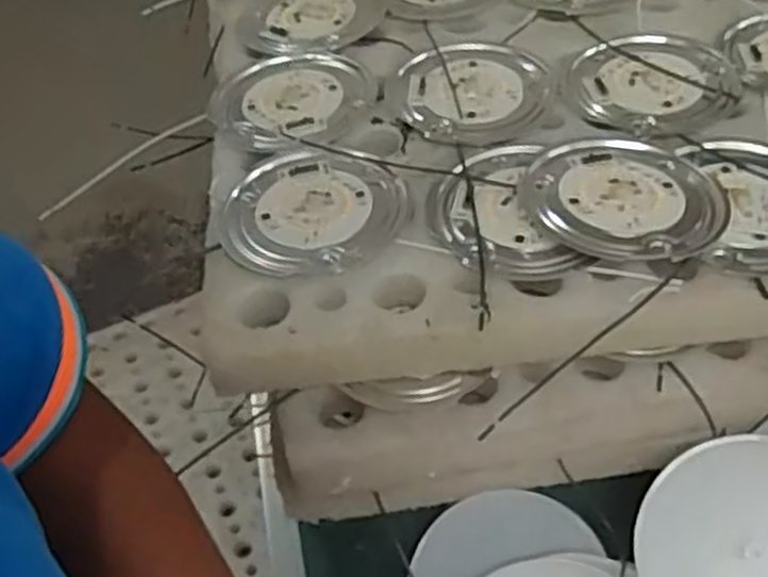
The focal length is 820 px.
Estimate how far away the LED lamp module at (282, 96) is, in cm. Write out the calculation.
Endpoints: (208, 115), (377, 81)
Actual size: about 11.1 cm
Size in the image = sqrt((377 - 208)^2 + (115 - 81)^2) = 172 px
Depth = focal length * actual size / size in the image = 820 * 11.1 / 172 = 52.9 cm
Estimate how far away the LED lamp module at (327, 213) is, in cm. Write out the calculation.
Endpoints: (220, 212), (412, 211)
Actual size: about 10.6 cm
Size in the image = sqrt((412 - 220)^2 + (212 - 211)^2) = 192 px
Depth = focal length * actual size / size in the image = 820 * 10.6 / 192 = 45.3 cm
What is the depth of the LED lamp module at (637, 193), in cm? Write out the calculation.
Endpoints: (518, 199), (728, 199)
Actual size: about 11.2 cm
Size in the image = 728 - 518 = 210 px
Depth = focal length * actual size / size in the image = 820 * 11.2 / 210 = 43.7 cm
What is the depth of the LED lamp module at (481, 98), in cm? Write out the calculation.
Endpoints: (385, 94), (552, 94)
Actual size: about 10.5 cm
Size in the image = 552 - 385 = 167 px
Depth = focal length * actual size / size in the image = 820 * 10.5 / 167 = 51.6 cm
